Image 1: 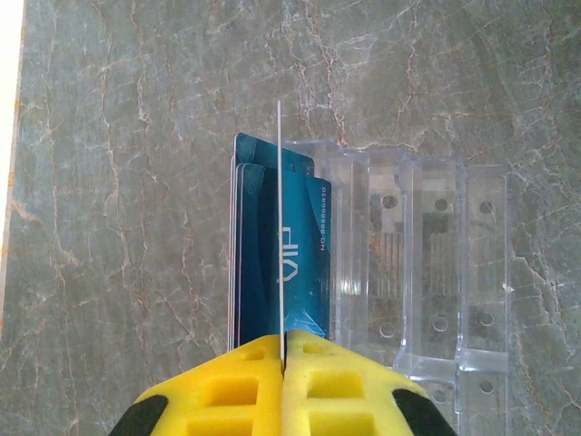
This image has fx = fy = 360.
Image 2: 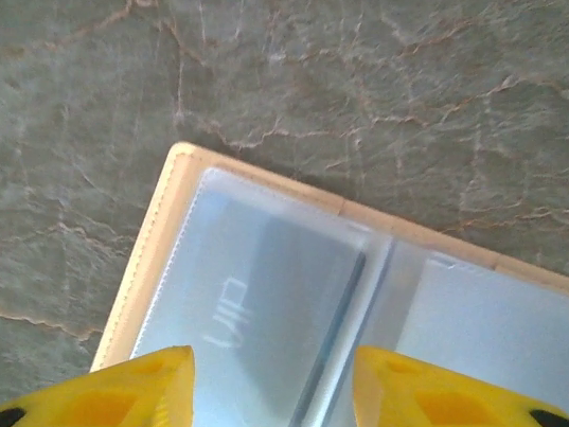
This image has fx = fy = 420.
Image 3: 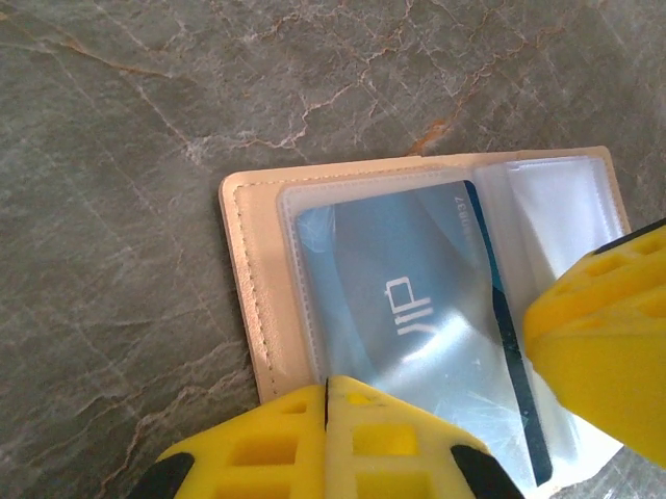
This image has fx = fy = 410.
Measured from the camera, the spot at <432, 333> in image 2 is 110 mm away.
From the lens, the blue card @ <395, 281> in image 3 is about 109 mm away.
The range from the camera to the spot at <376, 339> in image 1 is 212 mm.
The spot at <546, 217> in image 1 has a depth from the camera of 188 mm.
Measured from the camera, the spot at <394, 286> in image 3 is 108 mm away.
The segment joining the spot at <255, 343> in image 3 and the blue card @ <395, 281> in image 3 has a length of 40 mm.
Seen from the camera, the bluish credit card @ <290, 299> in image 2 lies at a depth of 121 mm.
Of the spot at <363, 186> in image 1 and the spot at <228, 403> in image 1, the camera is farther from the spot at <363, 186> in image 1.
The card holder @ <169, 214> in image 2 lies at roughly 134 mm from the camera.
